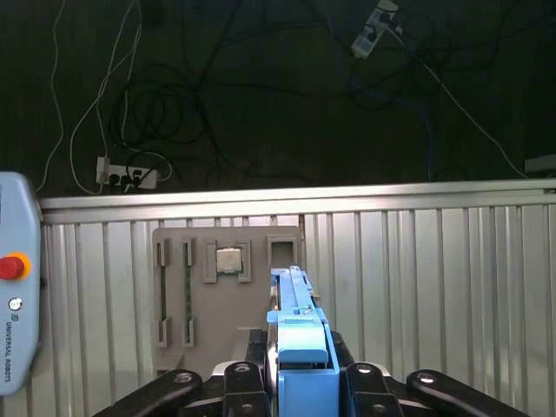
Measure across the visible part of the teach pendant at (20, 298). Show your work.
Physical size ~ 28.4 cm
Opposite edges: (20, 174), (20, 387)
Size in the image = 387 - 174 = 213 px
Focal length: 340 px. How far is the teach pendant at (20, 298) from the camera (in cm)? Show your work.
Depth = focal length * physical size / size in the image = 340 * 28.4 / 213 = 45.3 cm
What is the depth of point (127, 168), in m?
1.290
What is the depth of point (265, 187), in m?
1.328
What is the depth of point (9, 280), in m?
0.448
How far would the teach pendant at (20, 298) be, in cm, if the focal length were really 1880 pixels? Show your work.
Depth = focal length * physical size / size in the image = 1880 * 28.4 / 213 = 250.7 cm
